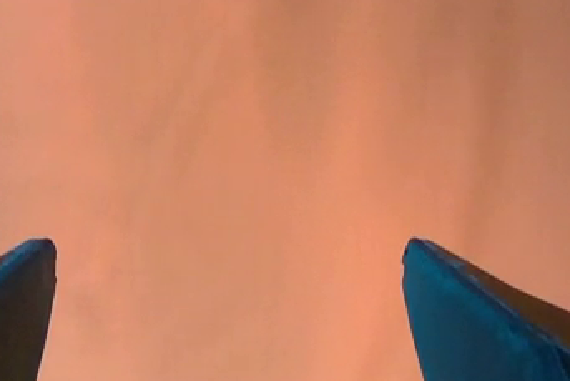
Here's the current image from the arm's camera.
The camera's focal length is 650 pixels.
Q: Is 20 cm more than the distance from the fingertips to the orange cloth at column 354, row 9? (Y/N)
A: Y
